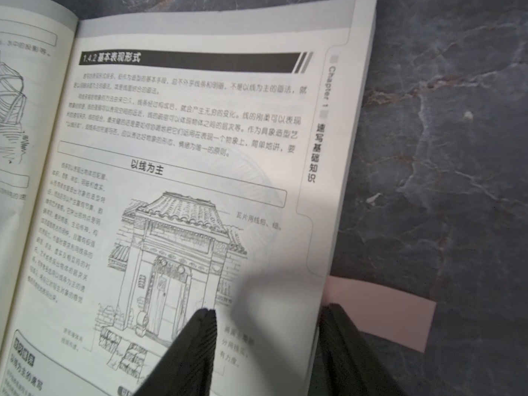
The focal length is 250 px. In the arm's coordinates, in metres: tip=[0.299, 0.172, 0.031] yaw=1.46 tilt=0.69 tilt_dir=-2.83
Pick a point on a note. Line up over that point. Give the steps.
Note: pixel (386, 312)
Going straight down, the gripper lands at: (277, 319)
Error right in the picture ≈ 0.043 m
Error up in the picture ≈ 0.004 m
Picture right, in the arm's axes = (cos(yaw), sin(yaw)) = (cos(1.46), sin(1.46)) = (0.111, 0.994)
Picture up, in the arm's axes = (-sin(yaw), cos(yaw)) = (-0.994, 0.111)
Move = error right * picture right + error up * picture up = 0.043 * (0.111, 0.994) + 0.004 * (-0.994, 0.111) = (0.001, 0.043) m
New position = tip + move = (0.299, 0.172) + (0.001, 0.043) = (0.300, 0.215) m
Distance to move = sqrt(0.001^2 + 0.043^2) = 0.043 m
Already lined up (within 0.02 m)? 0.043 >= 0.02, so no
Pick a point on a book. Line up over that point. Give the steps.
Book: pixel (187, 142)
Going straight down, the gripper lands at: (277, 319)
Error right in the picture ≈ -0.046 m
Error up in the picture ≈ 0.074 m
Picture right, in the arm's axes = (cos(yaw), sin(yaw)) = (cos(1.46), sin(1.46)) = (0.111, 0.994)
Picture up, in the arm's axes = (-sin(yaw), cos(yaw)) = (-0.994, 0.111)
Move = error right * picture right + error up * picture up = -0.046 * (0.111, 0.994) + 0.074 * (-0.994, 0.111) = (-0.079, -0.038) m
New position = tip + move = (0.299, 0.172) + (-0.079, -0.038) = (0.220, 0.134) m
Distance to move = sqrt((-0.079)^2 + (-0.038)^2) = 0.088 m
Already lined up (within 0.02 m)? 0.088 >= 0.02, so no
